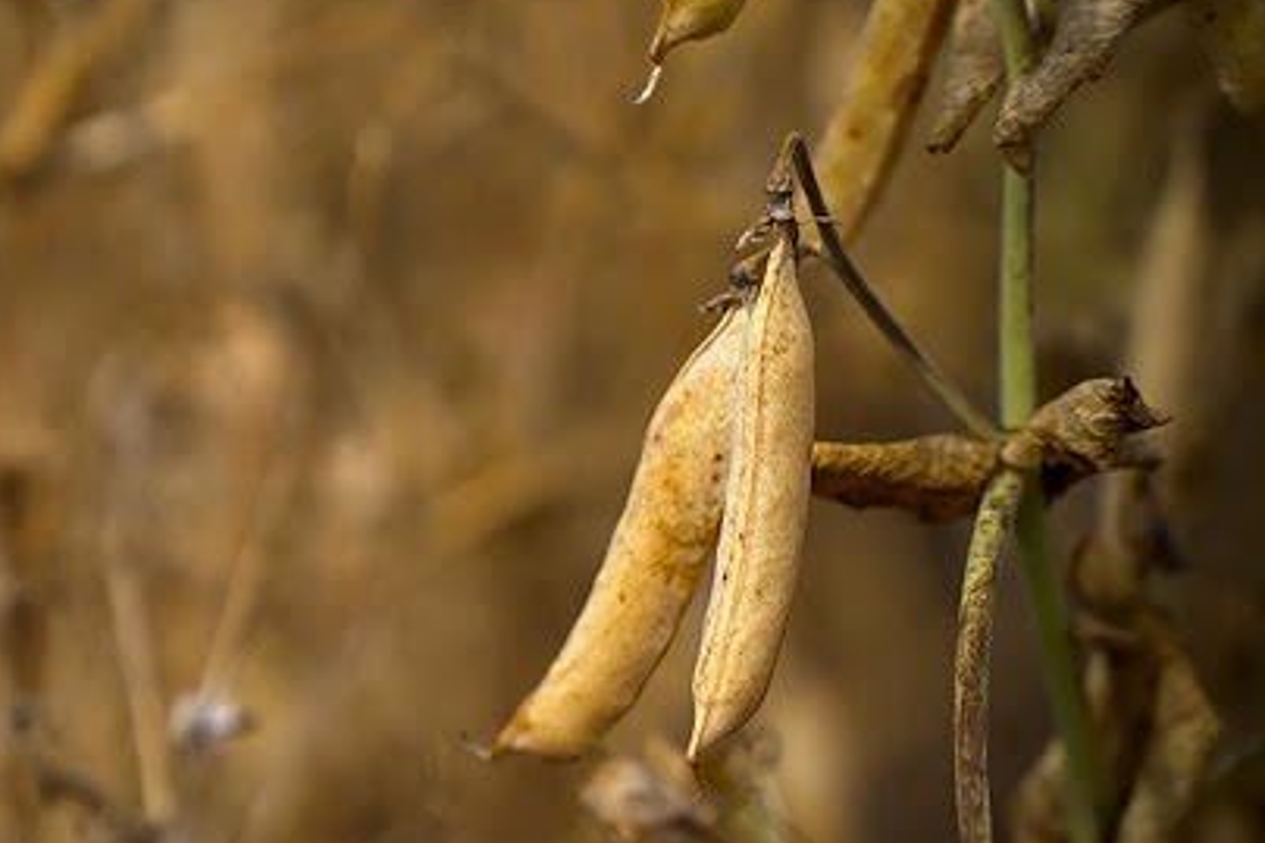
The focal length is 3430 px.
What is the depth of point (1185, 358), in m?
0.492
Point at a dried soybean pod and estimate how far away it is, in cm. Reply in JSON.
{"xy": [756, 509], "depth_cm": 34.8}
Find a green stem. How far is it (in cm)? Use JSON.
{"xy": [1025, 399], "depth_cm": 37.8}
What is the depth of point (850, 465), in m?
0.366
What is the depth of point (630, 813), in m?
0.422
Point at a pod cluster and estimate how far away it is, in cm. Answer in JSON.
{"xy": [690, 528], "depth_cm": 36.4}
